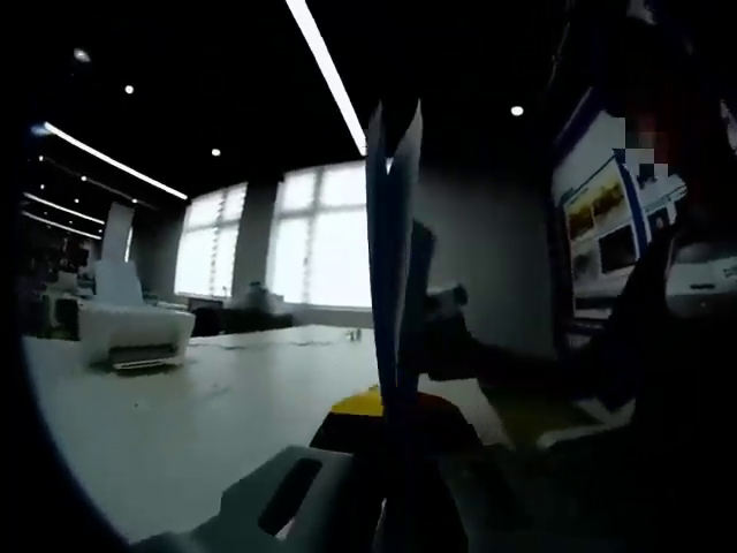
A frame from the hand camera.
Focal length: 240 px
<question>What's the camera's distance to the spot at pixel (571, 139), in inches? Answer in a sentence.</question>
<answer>The estimated depth of the spot at pixel (571, 139) from the camera is 54.0 in.</answer>
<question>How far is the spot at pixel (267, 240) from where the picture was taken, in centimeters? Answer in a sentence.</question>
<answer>The distance from the camera to the spot at pixel (267, 240) is 286.2 cm.</answer>
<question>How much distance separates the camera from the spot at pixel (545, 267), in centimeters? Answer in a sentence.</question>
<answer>From the lens, the spot at pixel (545, 267) is about 214.6 cm away.</answer>
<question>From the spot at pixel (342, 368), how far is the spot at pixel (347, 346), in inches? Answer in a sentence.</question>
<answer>From the spot at pixel (342, 368) to the spot at pixel (347, 346) it is 16.8 in.</answer>
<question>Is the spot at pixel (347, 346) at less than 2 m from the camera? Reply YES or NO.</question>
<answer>YES</answer>
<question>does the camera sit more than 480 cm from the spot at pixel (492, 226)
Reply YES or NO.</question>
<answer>NO</answer>
